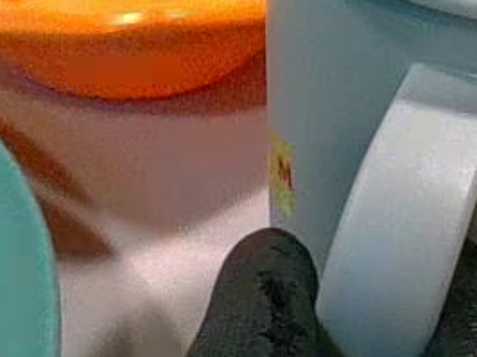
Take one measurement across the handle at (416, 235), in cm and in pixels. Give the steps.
Physical size ~ 1.2 cm
Edge pixels: (343, 211), (462, 251)
Apparent size = sqrt((462 - 343)**2 + (251 - 211)**2) = 126 px
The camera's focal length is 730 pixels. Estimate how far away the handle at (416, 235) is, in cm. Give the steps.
Distance from the camera = focal length * physical size / apparent size = 730 * 1.2 / 126 = 7.0 cm
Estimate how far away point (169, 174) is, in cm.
20.4
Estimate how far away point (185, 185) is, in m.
0.201
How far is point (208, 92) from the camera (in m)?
0.234
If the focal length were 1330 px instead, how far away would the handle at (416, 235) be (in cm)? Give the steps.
Distance from the camera = focal length * physical size / apparent size = 1330 * 1.2 / 126 = 12.7 cm
